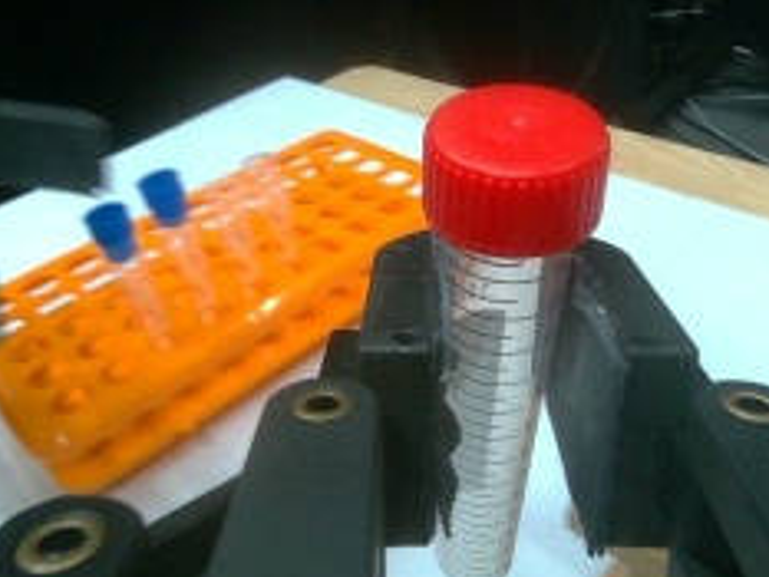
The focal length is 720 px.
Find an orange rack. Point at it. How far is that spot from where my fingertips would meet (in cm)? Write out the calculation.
Where the fingertips would meet: at (481, 311), depth ~ 11.2 cm
Orange rack: at (103, 390), depth ~ 28.6 cm
Forward = object depth - fingertip depth = 28.6 - 11.2 = 17.4 cm
Right of the fingertips ~ -13.7 cm
Down from the fingertips ~ 4.5 cm
Straight-line distance = sqrt(forward**2 + right**2 + down**2) = sqrt(17.4**2 + (-13.7)**2 + 4.5**2) = 22.6 cm
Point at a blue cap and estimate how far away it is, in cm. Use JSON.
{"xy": [160, 186], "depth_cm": 27.6}
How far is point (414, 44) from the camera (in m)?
1.702
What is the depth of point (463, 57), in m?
1.688
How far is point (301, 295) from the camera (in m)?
0.332
